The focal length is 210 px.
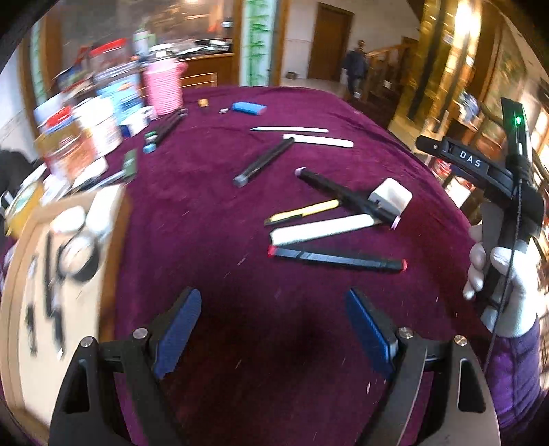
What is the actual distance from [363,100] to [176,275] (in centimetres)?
350.3

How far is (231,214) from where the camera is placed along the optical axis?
0.232 m

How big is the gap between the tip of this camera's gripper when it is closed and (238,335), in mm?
62

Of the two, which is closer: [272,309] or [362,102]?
[272,309]

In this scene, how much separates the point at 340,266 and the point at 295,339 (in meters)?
0.087

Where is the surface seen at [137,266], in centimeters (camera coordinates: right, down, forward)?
(-13.7, 3.6, 17.9)

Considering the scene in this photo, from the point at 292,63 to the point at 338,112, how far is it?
4412 mm

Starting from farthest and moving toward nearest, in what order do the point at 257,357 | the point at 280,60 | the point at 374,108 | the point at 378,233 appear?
the point at 374,108, the point at 280,60, the point at 378,233, the point at 257,357

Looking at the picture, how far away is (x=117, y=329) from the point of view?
137 millimetres

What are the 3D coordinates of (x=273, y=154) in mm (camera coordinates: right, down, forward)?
(1, -113, 298)

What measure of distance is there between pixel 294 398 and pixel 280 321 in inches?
2.68

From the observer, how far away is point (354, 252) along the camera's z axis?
7.85 inches

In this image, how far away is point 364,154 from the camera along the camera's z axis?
0.353m

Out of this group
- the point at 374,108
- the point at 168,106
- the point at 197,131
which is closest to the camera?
the point at 197,131

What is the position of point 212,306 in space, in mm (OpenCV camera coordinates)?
(-52, 65, 167)

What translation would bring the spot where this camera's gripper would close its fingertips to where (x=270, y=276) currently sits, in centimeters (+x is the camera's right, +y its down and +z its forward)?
(-0.3, 0.7, 6.0)

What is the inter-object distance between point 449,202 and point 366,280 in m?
0.272

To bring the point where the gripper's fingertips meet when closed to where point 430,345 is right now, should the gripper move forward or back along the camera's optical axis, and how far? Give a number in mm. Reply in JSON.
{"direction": "back", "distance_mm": 72}

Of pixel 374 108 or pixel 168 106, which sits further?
pixel 374 108

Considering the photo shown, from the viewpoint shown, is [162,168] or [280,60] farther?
[280,60]

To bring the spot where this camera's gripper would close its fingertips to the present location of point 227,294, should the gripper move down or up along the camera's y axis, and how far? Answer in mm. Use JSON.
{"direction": "down", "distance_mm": 21}

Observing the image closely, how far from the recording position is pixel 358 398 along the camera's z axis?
0.403 ft

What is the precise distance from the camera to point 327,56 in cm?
342.8

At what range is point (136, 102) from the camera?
0.341 m

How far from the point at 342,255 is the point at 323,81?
517.0 centimetres

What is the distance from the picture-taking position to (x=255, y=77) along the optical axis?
1.112m

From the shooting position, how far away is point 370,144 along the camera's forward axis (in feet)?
1.264
